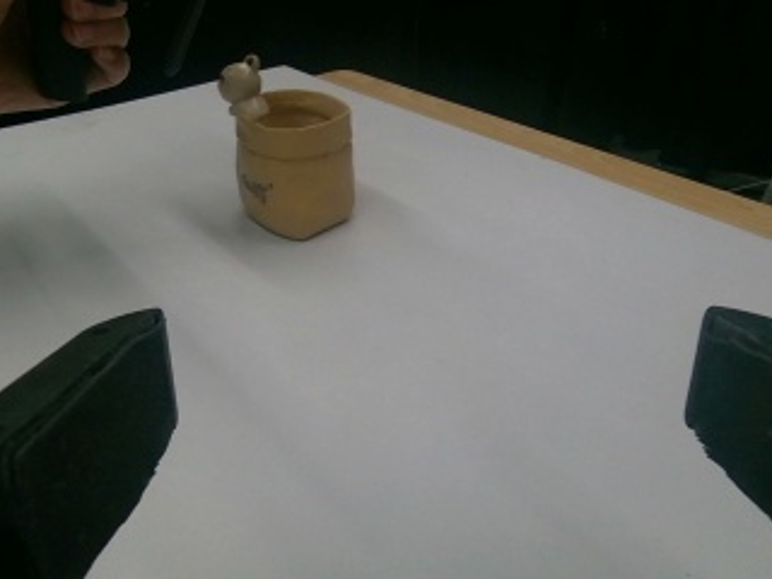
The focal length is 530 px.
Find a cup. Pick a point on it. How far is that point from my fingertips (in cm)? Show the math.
Where the fingertips would meet: at (421, 319), depth ≈ 11.2 cm
Cup: at (293, 143), depth ≈ 31.2 cm
Ahead = object depth − fingertip depth = 31.2 − 11.2 = 20.0 cm
Right of the fingertips ≈ -6.1 cm
Down from the fingertips ≈ -9.3 cm
Total distance = √(ahead² + right² + down²) = √(20.0² + (-6.1)² + (-9.3)²) = 22.9 cm
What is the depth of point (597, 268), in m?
0.33
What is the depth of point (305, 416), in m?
0.24
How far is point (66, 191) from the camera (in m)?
0.41
